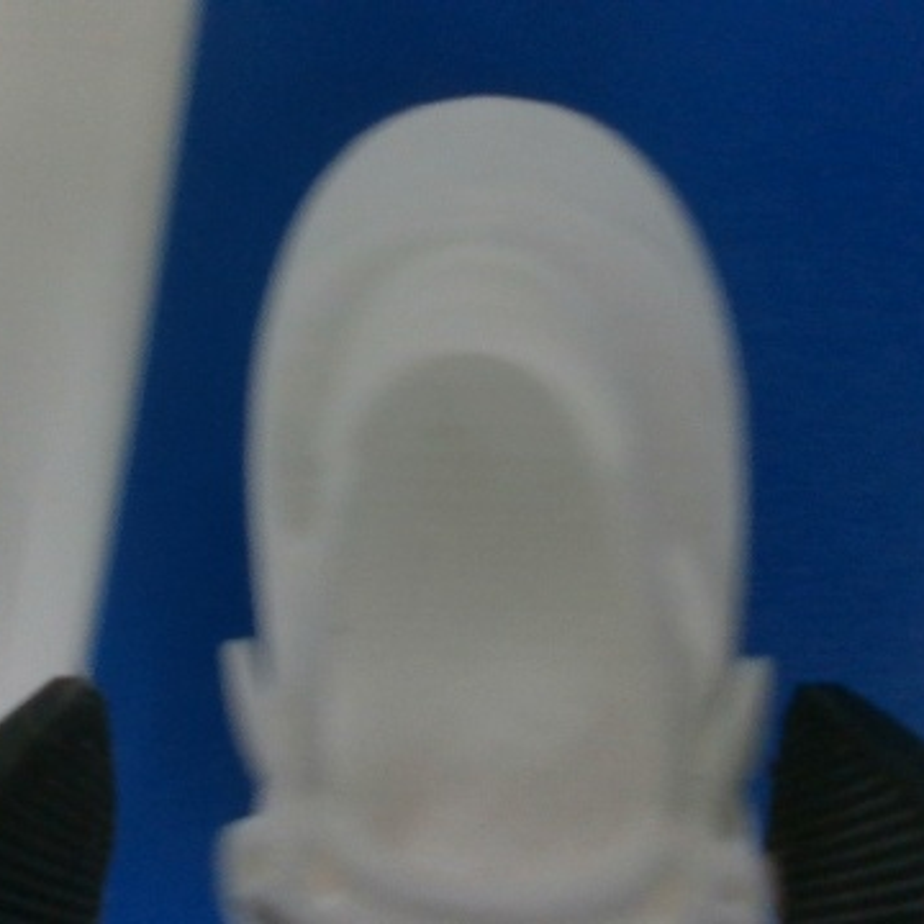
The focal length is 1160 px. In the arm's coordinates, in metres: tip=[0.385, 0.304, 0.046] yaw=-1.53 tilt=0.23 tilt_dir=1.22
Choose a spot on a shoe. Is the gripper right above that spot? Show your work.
Shoe: pixel (488, 488)
Spot straight below the gripper: (460, 697)
Offset right in the picture: about 0.002 m
Offset up in the picture: about 0.024 m
Picture right, in the arm's axes = (cos(yaw), sin(yaw)) = (cos(-1.53), sin(-1.53)) = (0.041, -0.999)
Picture up, in the arm's axes = (-sin(yaw), cos(yaw)) = (0.999, 0.041)
Move = offset right * picture right + offset up * picture up = 0.002 * (0.041, -0.999) + 0.024 * (0.999, 0.041) = (0.024, -0.001) m
Target = tip + move = (0.385, 0.304) + (0.024, -0.001) = (0.409, 0.303) m
Length of the move = sqrt(0.024^2 + (-0.001)^2) = 0.024 m
Lined up (within 0.02 m)? 0.024 >= 0.02, so no
